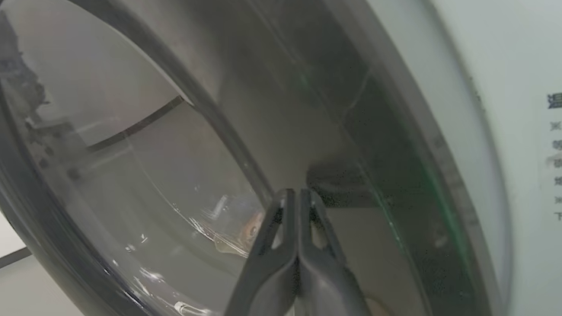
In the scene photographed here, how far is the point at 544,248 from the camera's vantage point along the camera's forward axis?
10.0 cm

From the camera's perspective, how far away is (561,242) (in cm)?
9.7

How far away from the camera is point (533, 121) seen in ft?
0.30

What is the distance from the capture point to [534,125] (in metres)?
0.09

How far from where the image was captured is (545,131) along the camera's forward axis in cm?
8.9
